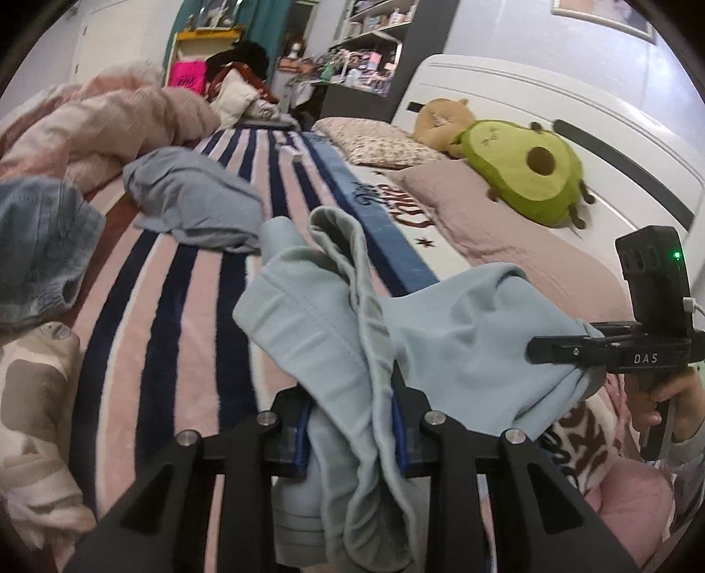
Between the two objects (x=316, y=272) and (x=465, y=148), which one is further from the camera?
(x=465, y=148)

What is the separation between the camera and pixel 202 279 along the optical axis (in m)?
0.274

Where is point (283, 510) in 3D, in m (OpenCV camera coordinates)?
(-0.024, 0.076, 0.072)

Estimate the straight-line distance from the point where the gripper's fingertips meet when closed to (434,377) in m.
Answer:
0.061

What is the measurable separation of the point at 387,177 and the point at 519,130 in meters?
0.421

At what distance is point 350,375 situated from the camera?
0.309 feet

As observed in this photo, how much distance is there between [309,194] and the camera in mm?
524

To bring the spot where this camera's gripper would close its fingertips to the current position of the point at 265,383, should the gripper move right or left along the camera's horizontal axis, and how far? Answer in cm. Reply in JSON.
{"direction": "left", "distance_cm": 6.8}

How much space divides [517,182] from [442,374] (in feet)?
2.028

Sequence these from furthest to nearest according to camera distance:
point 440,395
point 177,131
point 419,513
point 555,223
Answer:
point 177,131 > point 555,223 > point 440,395 > point 419,513

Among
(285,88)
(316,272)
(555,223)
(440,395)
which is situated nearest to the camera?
(316,272)

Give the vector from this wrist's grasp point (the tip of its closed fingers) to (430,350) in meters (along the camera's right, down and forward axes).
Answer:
(0.051, -0.001, 0.032)

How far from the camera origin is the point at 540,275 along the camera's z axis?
35.1 centimetres

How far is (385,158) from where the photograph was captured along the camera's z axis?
0.778 metres

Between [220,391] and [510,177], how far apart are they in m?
0.725

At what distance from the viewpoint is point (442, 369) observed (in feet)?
0.525

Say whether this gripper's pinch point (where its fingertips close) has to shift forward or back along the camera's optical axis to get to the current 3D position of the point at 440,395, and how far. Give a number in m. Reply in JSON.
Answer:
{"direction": "forward", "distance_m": 0.021}

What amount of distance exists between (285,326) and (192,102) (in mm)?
916

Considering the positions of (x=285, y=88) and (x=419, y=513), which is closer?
(x=419, y=513)

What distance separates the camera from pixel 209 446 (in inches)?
2.63

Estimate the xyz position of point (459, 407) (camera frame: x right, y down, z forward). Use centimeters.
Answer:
(6.9, 6.9, 14.8)

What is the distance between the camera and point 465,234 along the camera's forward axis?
0.474 m

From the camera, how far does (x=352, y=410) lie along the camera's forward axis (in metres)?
0.087

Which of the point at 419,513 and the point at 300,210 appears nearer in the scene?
the point at 419,513

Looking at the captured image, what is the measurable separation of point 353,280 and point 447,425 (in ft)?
0.231

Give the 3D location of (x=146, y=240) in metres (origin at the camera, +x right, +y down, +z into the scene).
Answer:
(-0.286, -0.079, 0.295)

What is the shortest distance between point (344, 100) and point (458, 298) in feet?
4.548
